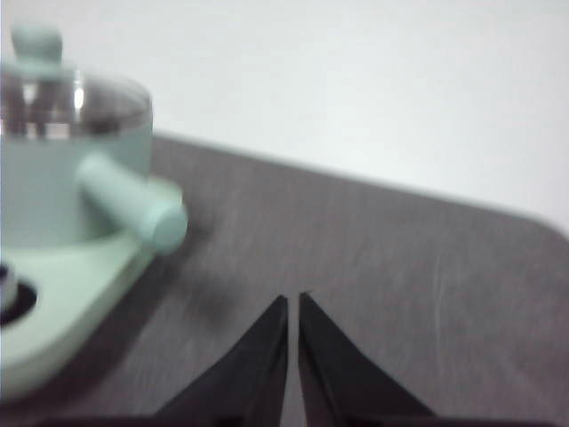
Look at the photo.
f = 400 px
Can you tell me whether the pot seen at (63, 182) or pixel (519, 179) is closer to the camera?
Of pixel (519, 179) and the pot seen at (63, 182), the one nearer the lens is the pot seen at (63, 182).

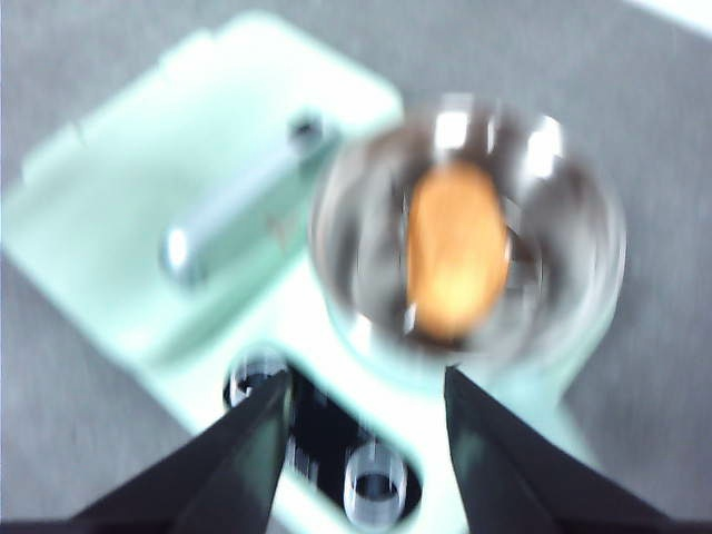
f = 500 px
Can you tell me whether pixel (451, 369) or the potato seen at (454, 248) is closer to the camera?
Of the potato seen at (454, 248) and pixel (451, 369), the one nearer the lens is pixel (451, 369).

